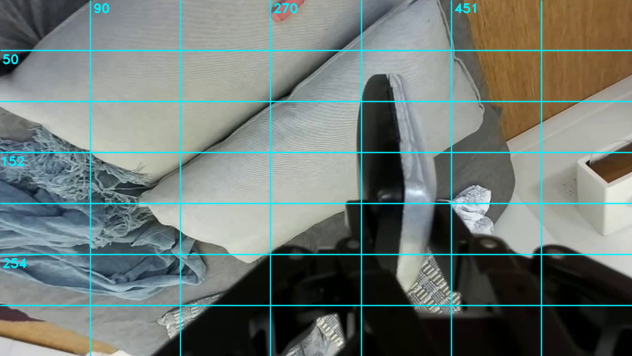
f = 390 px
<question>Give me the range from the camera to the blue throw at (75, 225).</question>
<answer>91.7 cm.</answer>
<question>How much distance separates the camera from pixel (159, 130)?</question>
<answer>72.2 cm.</answer>
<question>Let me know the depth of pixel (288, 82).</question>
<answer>72.7 cm.</answer>
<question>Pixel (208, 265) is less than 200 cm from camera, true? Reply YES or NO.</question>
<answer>YES.</answer>
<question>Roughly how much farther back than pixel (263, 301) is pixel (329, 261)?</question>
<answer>2.7 cm.</answer>
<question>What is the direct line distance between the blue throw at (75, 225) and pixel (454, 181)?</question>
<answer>102.9 cm.</answer>
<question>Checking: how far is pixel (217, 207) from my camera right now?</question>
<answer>80.5 cm.</answer>
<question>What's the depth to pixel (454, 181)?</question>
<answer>119.6 cm.</answer>
